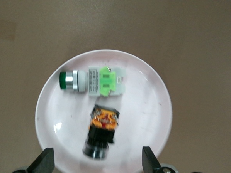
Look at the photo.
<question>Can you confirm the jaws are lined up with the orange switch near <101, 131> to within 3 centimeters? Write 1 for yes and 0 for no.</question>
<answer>1</answer>
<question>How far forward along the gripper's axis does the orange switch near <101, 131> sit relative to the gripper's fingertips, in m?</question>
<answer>Close to 0.029 meters.</answer>
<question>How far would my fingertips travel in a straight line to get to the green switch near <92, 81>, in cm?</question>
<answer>roughly 8.1 centimeters</answer>
